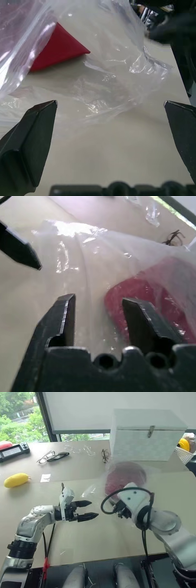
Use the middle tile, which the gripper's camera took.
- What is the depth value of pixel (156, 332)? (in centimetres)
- About 6.7cm.
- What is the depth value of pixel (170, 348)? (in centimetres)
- About 6.7cm.
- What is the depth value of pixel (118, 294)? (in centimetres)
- About 22.0cm.
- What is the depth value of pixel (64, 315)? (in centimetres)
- About 7.3cm.
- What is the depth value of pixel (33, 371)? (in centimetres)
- About 5.9cm.
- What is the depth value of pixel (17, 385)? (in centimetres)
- About 5.4cm.
